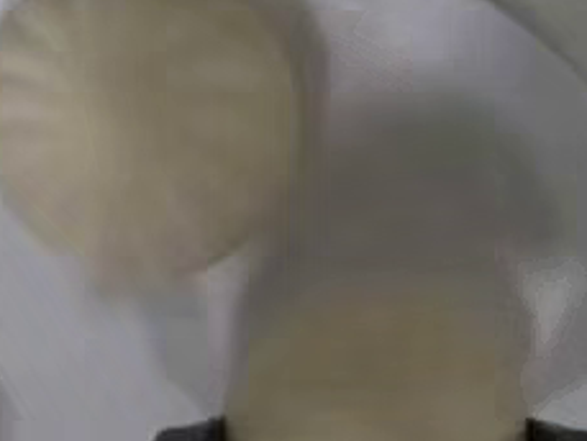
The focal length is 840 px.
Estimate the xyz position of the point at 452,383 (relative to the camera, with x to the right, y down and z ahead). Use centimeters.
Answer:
(4.3, 4.4, 22.3)

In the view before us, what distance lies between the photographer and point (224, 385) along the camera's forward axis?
0.769ft

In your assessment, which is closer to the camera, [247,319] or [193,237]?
[193,237]

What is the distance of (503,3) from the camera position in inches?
9.58

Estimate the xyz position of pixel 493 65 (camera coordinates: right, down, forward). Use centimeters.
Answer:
(5.2, -4.0, 21.5)

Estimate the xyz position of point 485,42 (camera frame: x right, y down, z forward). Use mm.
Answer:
(49, -45, 213)

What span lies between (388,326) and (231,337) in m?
0.044

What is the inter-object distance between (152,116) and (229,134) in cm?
1.9

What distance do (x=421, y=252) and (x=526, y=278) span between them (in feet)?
0.101

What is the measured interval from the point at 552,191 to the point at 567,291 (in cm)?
2.9

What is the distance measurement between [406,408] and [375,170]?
65 millimetres

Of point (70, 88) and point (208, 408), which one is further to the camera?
point (208, 408)

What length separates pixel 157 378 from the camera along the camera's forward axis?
0.234 m

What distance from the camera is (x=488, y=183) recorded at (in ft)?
0.751

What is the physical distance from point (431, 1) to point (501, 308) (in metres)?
0.087

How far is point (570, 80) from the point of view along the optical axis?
0.701ft

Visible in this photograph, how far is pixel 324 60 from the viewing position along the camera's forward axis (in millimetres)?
221

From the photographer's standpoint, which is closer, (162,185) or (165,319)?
(162,185)

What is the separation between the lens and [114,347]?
0.234m

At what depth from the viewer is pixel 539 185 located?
0.227m

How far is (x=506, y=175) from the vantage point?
0.227 m
